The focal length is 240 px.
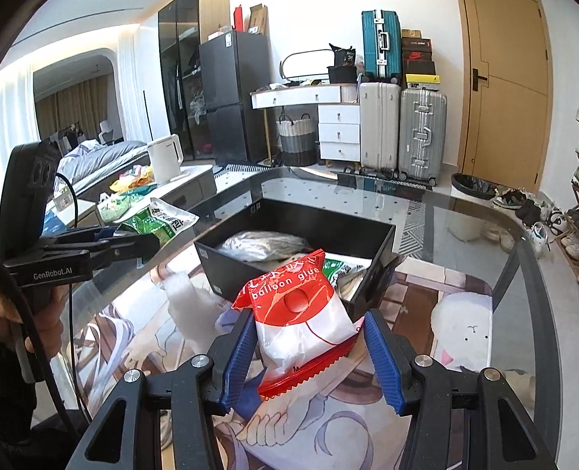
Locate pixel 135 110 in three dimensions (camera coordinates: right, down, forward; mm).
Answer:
(-2260, -1825, 2660)

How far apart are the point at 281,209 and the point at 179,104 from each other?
2.96 meters

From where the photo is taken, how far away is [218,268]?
238 mm

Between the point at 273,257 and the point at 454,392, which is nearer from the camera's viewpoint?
the point at 454,392

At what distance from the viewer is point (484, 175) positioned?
5.601 feet

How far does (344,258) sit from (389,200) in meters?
0.30

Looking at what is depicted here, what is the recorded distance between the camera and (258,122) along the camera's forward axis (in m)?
2.24

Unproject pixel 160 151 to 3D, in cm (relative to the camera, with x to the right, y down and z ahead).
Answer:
(-63.0, -41.1, 101.5)

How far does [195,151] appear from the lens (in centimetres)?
273.9

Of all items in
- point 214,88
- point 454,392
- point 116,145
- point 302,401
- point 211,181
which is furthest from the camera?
point 214,88

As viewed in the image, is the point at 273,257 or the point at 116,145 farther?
the point at 116,145

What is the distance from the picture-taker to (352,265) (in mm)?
241

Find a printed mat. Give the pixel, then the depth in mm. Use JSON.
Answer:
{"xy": [431, 293], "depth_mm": 239}

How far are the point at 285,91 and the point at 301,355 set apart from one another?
2126mm

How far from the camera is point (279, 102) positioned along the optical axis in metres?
1.89

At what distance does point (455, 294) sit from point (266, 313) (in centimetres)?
24.0

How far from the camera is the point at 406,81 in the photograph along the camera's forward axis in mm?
1404

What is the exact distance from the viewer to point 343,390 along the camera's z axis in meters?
0.17
